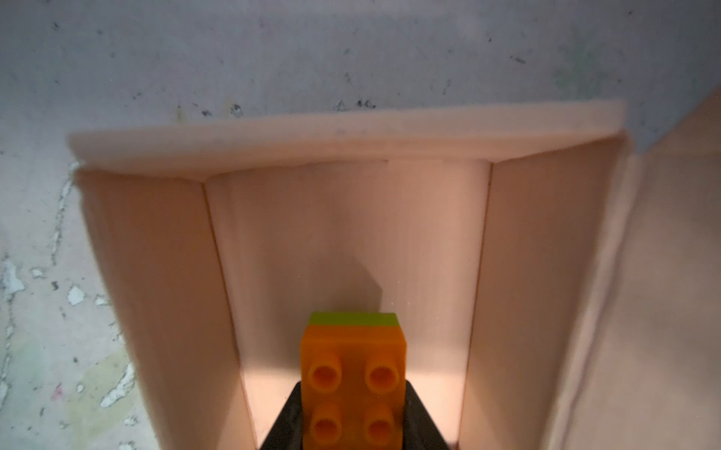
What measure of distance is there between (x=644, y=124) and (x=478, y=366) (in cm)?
11.5

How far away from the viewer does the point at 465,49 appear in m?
0.096

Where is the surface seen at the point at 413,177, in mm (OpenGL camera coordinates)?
(25, 26, -102)

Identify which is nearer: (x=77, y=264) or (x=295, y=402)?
(x=295, y=402)

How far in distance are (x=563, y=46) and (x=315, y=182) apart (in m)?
0.107

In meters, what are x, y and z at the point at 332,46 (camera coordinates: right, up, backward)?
(-0.007, 0.069, -0.094)

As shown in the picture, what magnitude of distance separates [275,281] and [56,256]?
0.091 metres

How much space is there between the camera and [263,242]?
0.350ft

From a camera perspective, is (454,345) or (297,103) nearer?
(297,103)

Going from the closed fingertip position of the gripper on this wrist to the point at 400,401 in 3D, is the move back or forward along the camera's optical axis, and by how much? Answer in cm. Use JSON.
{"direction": "back", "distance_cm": 2.0}

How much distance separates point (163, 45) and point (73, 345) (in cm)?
12.6

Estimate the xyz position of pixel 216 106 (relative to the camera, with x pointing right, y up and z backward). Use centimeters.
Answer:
(-5.2, 5.0, -9.7)

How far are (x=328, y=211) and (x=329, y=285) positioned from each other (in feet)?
0.099

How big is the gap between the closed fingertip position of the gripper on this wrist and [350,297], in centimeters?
3.4

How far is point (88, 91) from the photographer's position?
94 mm

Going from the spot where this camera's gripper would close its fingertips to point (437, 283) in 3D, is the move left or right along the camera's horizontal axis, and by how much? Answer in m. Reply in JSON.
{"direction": "right", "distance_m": 0.039}

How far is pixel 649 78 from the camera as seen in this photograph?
0.101m

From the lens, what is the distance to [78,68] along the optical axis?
93 mm

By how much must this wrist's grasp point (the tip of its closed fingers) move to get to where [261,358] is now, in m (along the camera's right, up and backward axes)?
(-0.040, 0.002, -0.023)

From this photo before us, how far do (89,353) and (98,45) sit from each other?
0.389ft

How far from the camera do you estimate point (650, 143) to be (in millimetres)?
105

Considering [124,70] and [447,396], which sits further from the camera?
[447,396]

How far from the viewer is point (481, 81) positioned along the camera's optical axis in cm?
9.8

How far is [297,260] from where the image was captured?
0.356 ft

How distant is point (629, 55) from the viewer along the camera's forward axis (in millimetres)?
99
